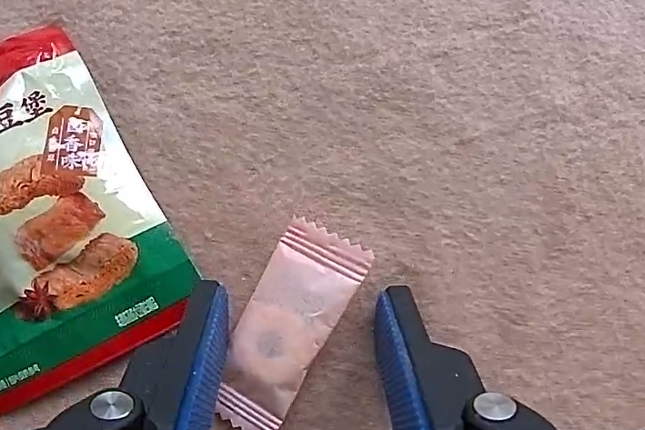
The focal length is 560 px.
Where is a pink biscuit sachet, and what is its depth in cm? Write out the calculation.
Pixel: (288, 335)
Edge pixels: (244, 306), (320, 350)
Size in the image = sqrt((320 - 244)**2 + (350 - 306)**2) = 88 px
Actual size ~ 2.0 cm
Distance from the camera = focal length * actual size / size in the image = 560 * 2.0 / 88 = 12.7 cm
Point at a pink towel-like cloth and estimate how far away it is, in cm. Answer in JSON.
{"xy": [475, 21], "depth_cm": 14.9}
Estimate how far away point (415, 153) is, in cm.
13.7
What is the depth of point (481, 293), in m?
0.12
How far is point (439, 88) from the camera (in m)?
0.14
